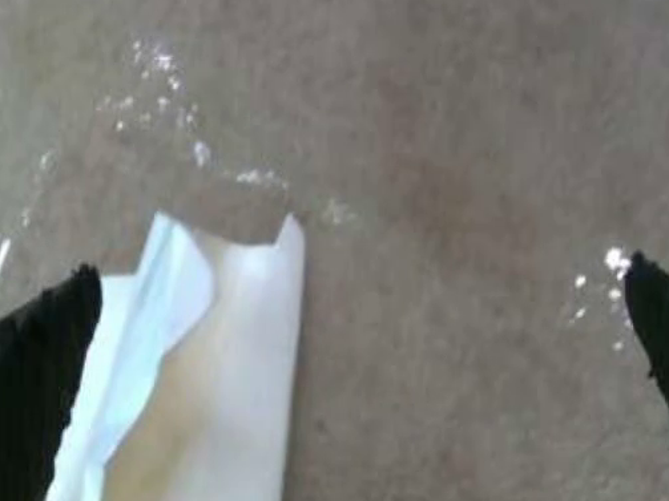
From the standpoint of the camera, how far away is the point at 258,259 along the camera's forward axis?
272mm

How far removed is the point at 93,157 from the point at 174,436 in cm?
11.3

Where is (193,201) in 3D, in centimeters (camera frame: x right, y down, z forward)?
(-6.4, -1.6, 29.0)

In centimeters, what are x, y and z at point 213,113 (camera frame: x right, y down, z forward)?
(-5.7, -4.8, 30.5)

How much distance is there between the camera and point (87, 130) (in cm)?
29.6

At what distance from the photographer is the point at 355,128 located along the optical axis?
30.9 cm

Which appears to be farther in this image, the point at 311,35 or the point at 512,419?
the point at 311,35

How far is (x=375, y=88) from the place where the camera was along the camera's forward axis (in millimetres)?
318

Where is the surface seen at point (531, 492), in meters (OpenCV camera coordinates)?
(0.079, 0.074, 0.262)

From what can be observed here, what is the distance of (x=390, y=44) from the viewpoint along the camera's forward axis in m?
0.327

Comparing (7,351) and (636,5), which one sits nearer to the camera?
(7,351)

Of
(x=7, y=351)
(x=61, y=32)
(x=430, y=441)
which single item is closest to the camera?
(x=7, y=351)

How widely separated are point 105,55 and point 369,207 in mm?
137

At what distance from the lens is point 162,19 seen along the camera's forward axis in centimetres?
31.9

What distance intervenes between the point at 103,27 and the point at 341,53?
4.57 inches

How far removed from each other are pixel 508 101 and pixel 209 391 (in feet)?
0.594

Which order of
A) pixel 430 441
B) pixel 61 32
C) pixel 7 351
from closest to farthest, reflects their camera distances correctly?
pixel 7 351 → pixel 430 441 → pixel 61 32

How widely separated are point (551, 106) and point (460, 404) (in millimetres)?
126

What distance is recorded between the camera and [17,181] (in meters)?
0.285

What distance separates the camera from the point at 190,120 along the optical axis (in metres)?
0.303

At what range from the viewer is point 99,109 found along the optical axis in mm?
300

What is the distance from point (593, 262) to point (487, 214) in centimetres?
5.1

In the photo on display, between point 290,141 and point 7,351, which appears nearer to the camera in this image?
point 7,351
